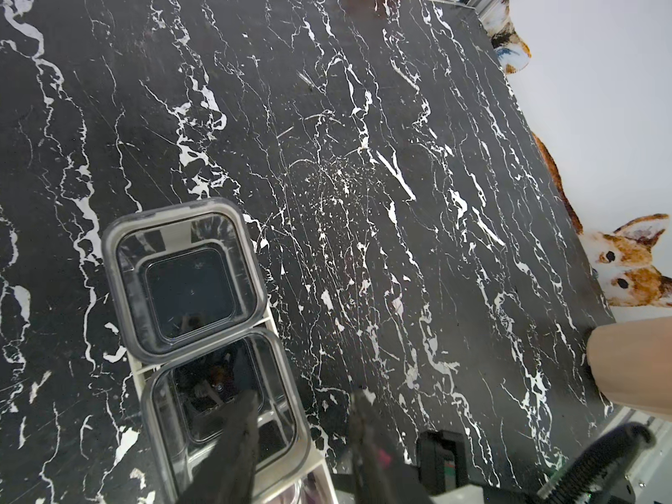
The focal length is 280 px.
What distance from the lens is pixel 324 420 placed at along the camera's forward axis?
27.5 centimetres

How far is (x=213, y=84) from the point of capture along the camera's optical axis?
0.297 meters

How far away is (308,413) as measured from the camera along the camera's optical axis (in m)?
0.270

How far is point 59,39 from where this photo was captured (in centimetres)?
23.7

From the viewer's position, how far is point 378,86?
415mm

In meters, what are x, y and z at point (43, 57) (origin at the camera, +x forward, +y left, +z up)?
(0.227, 0.268, 0.167)

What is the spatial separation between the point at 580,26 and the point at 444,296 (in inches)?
20.48

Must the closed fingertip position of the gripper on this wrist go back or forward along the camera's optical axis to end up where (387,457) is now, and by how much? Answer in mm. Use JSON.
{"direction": "back", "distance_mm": 22}

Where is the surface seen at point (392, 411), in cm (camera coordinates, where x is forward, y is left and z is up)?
(31.0, -5.8, -15.8)

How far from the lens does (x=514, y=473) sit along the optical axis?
0.366m

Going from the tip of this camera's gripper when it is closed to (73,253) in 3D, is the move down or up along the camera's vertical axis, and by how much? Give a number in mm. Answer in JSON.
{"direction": "up", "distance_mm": 47}

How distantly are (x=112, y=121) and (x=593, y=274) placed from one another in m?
0.733

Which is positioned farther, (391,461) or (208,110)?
(208,110)

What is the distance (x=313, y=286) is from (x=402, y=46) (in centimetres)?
40.0

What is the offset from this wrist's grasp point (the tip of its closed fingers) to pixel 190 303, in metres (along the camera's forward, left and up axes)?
(0.146, 0.121, 0.006)

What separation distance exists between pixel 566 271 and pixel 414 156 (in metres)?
0.324

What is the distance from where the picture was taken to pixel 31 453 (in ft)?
0.579

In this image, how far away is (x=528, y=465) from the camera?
1.238 feet

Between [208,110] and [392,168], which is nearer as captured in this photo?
[208,110]

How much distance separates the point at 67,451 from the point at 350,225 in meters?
0.307

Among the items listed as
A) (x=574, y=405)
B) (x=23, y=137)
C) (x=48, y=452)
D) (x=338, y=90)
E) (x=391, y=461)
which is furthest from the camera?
(x=574, y=405)

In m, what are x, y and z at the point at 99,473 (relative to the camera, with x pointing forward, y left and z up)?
(0.191, 0.173, -0.152)

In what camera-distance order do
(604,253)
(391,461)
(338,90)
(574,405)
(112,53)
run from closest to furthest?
(391,461)
(112,53)
(338,90)
(574,405)
(604,253)

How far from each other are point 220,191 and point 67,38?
0.196 m

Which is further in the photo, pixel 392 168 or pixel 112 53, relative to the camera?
pixel 392 168

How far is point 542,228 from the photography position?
1.665ft

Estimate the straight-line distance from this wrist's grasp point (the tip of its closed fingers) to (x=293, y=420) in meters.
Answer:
0.096
